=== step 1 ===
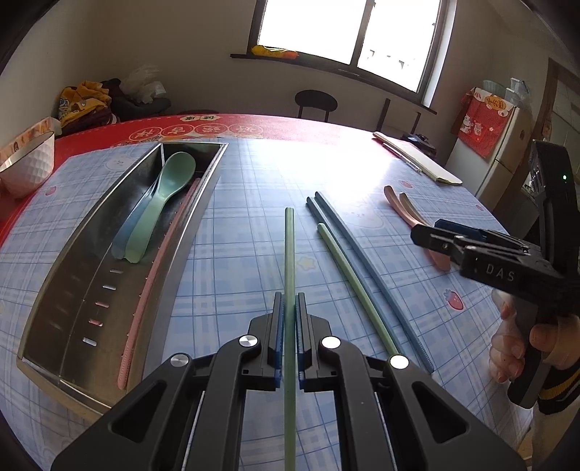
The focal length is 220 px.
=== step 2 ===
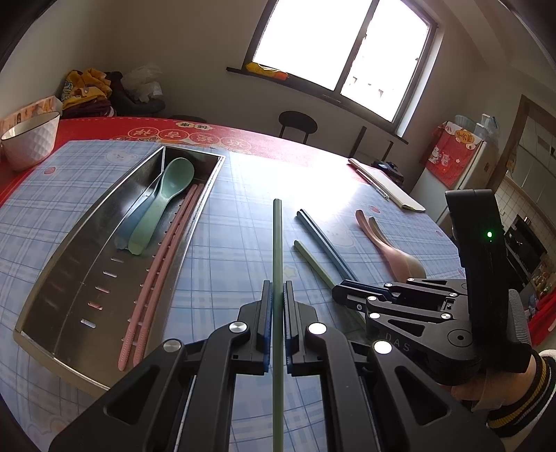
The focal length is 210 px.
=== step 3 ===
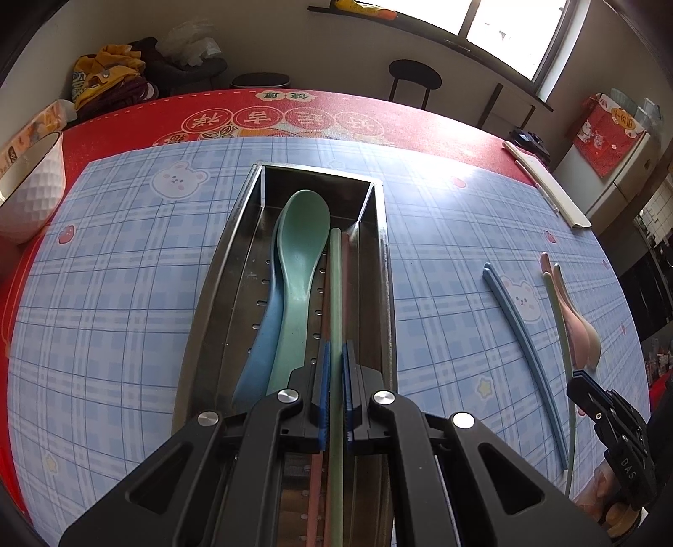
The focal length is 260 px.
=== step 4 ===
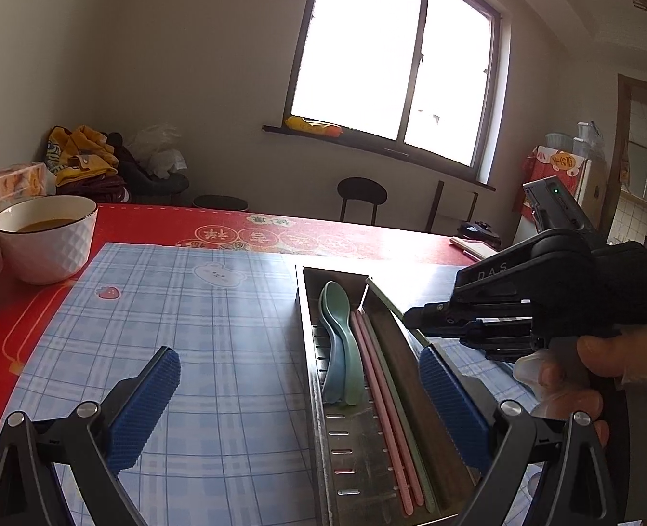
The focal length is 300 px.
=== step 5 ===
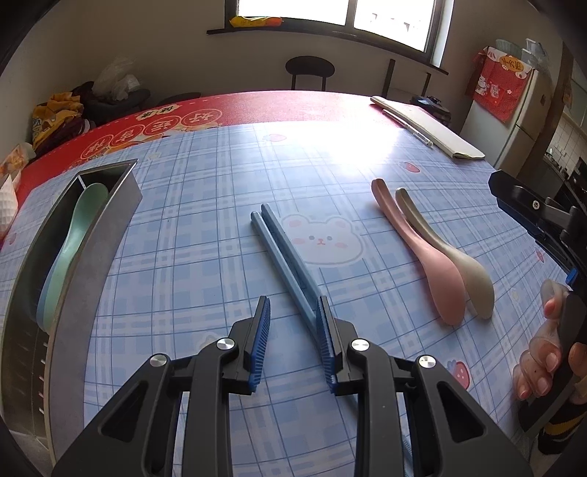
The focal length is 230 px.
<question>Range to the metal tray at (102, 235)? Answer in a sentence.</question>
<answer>That's 12.5 centimetres.</answer>
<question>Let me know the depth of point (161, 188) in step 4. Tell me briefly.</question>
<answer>Somewhere near 88.2 centimetres.</answer>
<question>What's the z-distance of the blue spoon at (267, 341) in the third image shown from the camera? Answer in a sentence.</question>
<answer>The camera is 12.6 centimetres from the blue spoon at (267, 341) in the third image shown.</answer>
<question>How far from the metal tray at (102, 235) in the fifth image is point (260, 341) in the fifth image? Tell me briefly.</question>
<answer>Best guess: 14.2 centimetres.</answer>
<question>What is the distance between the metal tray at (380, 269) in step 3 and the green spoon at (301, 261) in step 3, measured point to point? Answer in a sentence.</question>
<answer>The distance is about 5.0 centimetres.</answer>
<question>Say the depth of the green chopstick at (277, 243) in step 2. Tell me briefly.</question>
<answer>Looks like 15.4 centimetres.</answer>
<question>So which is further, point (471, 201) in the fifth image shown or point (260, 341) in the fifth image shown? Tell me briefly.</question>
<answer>Farther: point (471, 201) in the fifth image shown</answer>
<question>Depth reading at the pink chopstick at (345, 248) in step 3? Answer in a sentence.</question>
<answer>I'd say 18.7 centimetres.</answer>
